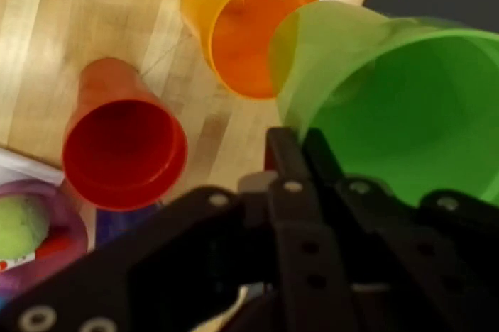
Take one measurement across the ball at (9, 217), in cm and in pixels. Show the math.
Actual span ≈ 5.5 cm
Opposite edges: (4, 196), (19, 256)
Span in the image = √((19 − 4)² + (256 − 196)²) = 62 px
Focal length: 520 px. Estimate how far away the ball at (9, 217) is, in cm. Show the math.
Depth = focal length × actual span ÷ span in the image = 520 × 5.5 ÷ 62 = 46.1 cm
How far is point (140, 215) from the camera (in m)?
0.461
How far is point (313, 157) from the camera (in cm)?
14.9
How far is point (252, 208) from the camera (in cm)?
12.8
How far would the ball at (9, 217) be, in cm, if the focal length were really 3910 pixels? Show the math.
Depth = focal length × actual span ÷ span in the image = 3910 × 5.5 ÷ 62 = 346.9 cm
